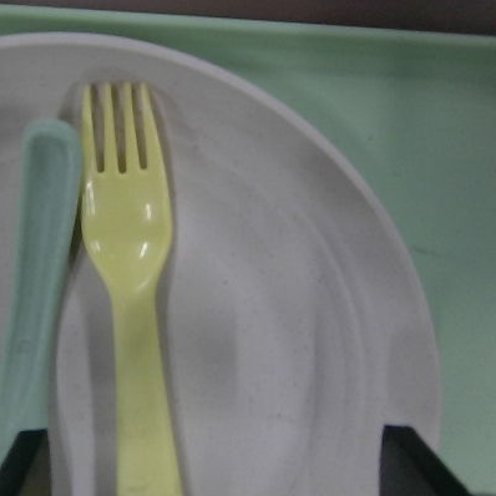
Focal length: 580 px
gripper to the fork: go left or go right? left
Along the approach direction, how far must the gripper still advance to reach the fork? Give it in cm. 1.0
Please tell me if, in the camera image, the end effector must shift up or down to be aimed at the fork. up
